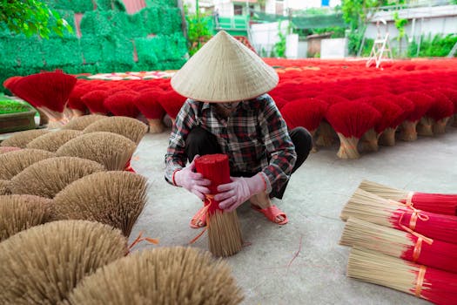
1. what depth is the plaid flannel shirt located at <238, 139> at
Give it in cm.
Its depth is about 139.0 cm.
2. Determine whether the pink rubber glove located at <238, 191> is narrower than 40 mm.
No
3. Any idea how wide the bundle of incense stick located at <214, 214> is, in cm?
I'd put it at 10.2 cm.
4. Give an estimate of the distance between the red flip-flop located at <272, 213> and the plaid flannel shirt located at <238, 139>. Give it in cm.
Approximately 36.2 cm.
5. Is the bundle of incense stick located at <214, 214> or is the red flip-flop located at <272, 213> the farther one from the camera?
The red flip-flop is more distant.
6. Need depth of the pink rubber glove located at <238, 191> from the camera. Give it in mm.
1159 mm.
